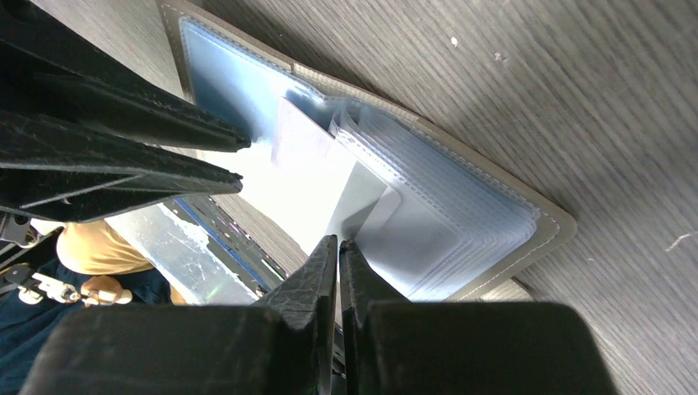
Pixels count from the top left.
The surface at (177, 175) lies at roughly thirteen centimetres from the camera.
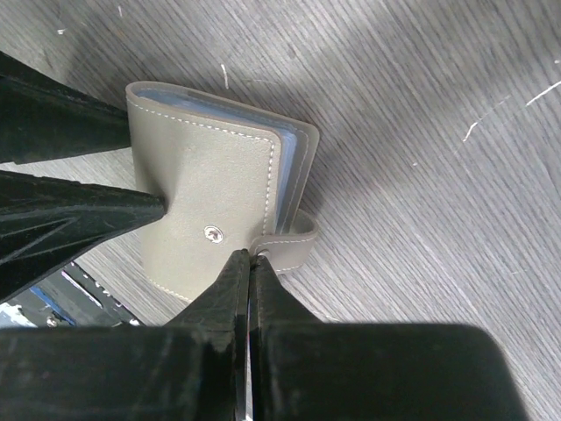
The surface at (551, 132) lies at roughly fourteen centimetres from the camera.
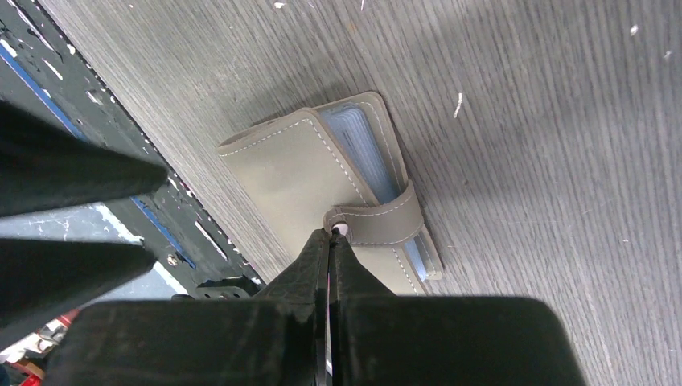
The surface at (514, 149) lies at roughly thirteen centimetres from the camera.
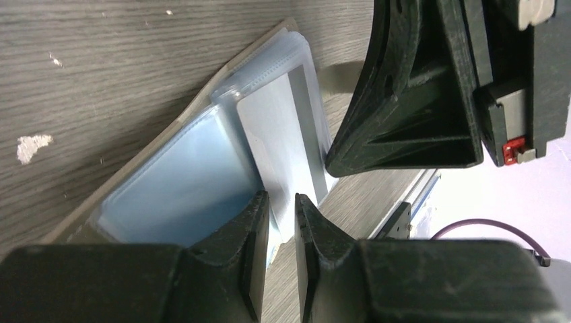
The surface at (447, 58) lies at roughly ten centimetres from the camera.
